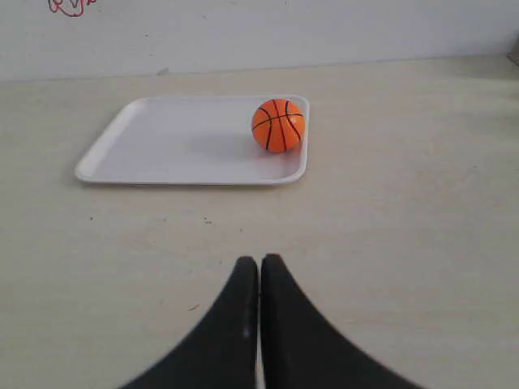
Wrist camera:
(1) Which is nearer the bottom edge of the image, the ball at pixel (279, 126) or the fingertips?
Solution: the fingertips
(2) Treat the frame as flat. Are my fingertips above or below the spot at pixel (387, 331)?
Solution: above
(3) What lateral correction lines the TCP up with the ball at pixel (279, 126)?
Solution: right by 26 millimeters
